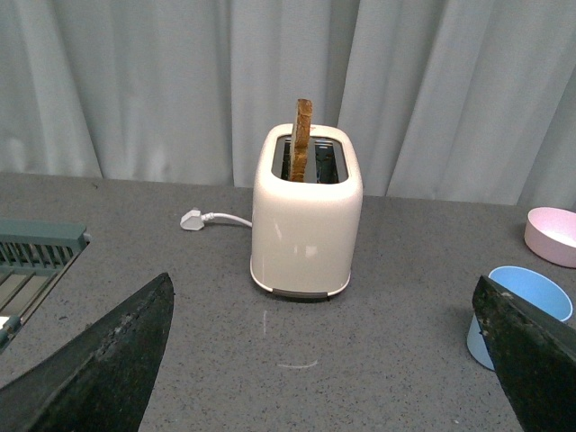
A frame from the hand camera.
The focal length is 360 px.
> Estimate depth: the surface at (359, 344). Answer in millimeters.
I'd estimate 427 mm.
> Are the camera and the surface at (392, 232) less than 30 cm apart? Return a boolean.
False
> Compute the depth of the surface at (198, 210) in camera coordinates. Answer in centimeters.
Roughly 65.6 cm from the viewpoint.
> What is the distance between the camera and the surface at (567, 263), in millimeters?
The depth is 557 mm.
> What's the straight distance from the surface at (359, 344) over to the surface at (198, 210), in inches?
About 14.8 in.
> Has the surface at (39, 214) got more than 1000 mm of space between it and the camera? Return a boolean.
False
